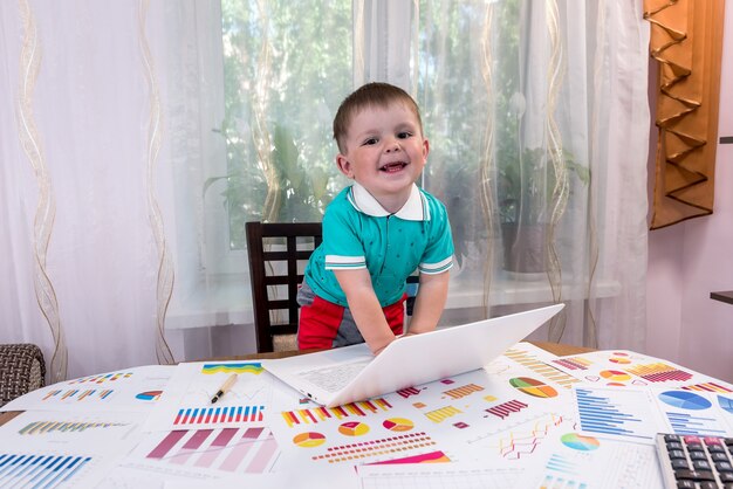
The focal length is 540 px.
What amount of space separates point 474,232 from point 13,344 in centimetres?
146

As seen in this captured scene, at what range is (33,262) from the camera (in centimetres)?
157

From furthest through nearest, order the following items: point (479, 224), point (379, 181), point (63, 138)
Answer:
point (479, 224), point (63, 138), point (379, 181)

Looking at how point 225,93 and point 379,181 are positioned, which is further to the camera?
point 225,93

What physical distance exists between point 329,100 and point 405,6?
385 mm

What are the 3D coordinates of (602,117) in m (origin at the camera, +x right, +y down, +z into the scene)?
(0.85, -0.46, 1.96)

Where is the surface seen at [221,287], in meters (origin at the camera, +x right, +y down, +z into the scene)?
(-0.47, 0.14, 1.76)

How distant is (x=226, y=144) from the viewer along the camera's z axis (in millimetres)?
1682

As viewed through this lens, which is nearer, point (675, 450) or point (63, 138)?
point (675, 450)

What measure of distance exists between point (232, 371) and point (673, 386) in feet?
2.34

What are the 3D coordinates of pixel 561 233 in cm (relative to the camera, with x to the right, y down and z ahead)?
(71, -4, 198)

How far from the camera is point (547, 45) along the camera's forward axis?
72.5 inches

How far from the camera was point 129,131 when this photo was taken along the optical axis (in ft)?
5.18

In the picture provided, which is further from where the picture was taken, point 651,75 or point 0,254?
point 651,75

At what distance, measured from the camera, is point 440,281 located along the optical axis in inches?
47.4

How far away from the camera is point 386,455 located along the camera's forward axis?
0.64 m

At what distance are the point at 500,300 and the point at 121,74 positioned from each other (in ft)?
4.62

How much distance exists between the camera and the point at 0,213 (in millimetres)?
1562

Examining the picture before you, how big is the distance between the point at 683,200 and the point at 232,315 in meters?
1.71

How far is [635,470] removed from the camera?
612 mm

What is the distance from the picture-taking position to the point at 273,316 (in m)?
1.72

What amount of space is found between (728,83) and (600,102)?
1.77ft

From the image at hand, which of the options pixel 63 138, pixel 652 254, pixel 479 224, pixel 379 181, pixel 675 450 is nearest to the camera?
pixel 675 450
